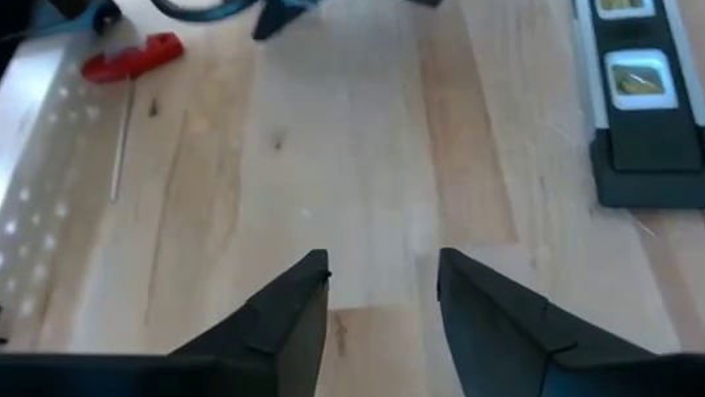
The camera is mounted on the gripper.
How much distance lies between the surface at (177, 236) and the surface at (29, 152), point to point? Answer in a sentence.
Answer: It's about 15.5 centimeters.
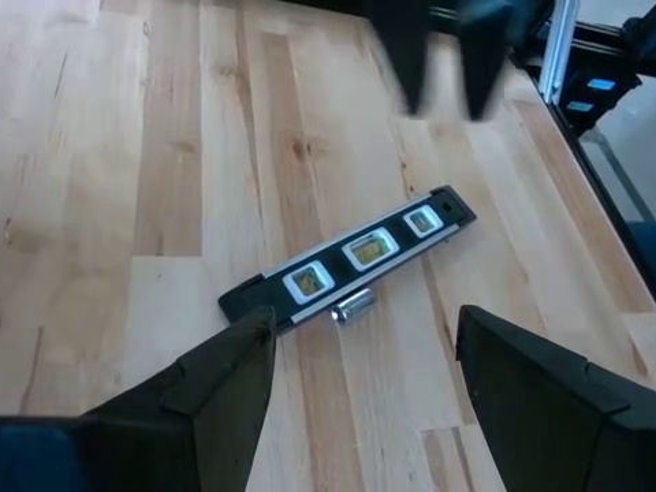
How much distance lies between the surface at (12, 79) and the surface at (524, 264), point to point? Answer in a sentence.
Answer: It's about 43.2 centimeters.
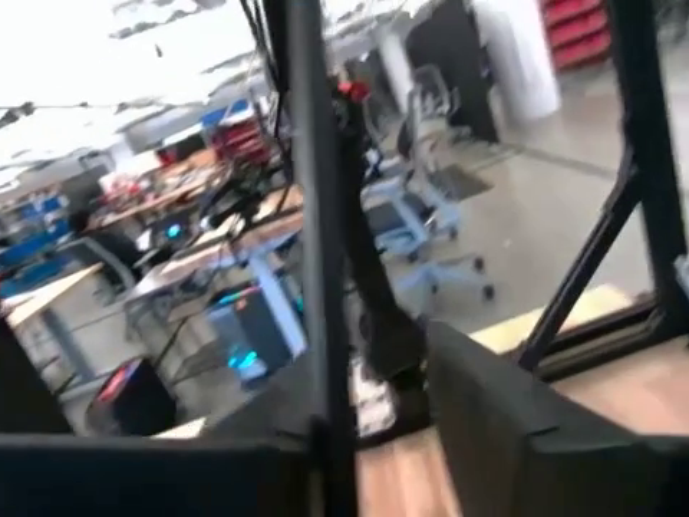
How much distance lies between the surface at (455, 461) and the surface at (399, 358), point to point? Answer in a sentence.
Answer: It's about 50.7 centimeters.
